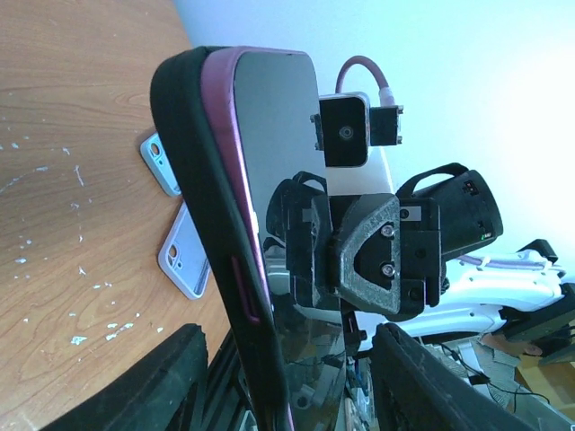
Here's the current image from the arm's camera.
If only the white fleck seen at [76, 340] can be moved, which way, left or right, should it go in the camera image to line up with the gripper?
right
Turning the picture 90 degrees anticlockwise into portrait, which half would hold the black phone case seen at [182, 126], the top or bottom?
bottom
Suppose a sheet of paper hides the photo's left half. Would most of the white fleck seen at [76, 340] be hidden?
yes
